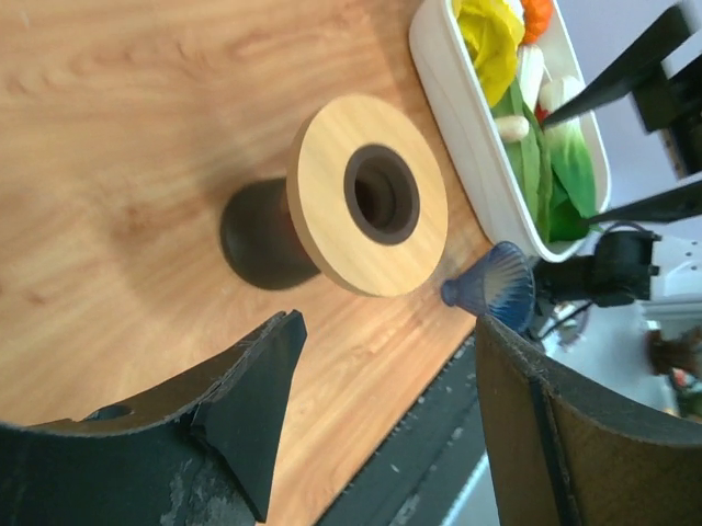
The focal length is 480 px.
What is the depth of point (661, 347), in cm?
92.0
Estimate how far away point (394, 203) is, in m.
0.296
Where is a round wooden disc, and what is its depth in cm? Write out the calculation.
Location: (377, 269)
Endpoints: (339, 98), (393, 295)
Apparent size = √((393 - 339)² + (295 - 98)²) = 204 px
True size ≈ 11.5 cm
Distance = focal length · true size / apparent size = 480 · 11.5 / 204 = 27.1 cm
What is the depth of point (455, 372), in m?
0.526
